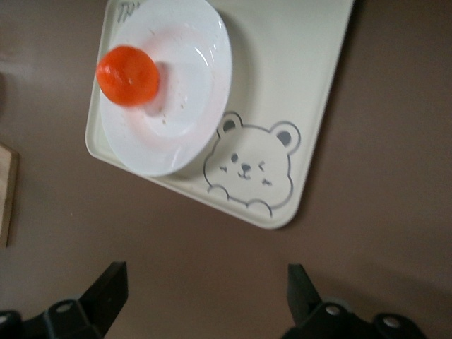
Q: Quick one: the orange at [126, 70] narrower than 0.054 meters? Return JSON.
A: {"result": false}
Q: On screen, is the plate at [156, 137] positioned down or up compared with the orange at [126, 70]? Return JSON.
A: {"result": "down"}
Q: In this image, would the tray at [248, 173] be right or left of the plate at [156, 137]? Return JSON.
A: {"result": "right"}
